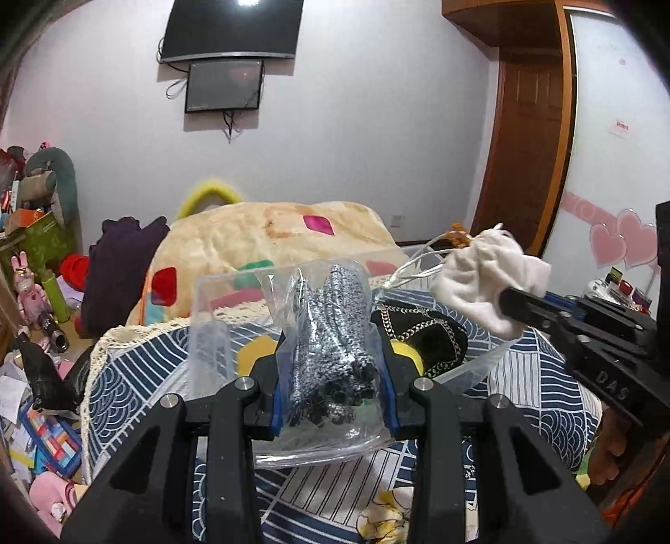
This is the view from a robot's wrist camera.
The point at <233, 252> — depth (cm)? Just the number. 58.3
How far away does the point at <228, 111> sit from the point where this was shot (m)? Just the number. 1.092
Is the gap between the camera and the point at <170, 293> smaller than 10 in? No
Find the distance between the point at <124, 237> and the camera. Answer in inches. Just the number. 21.1
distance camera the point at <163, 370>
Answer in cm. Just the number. 20.4
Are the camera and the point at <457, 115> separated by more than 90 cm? Yes
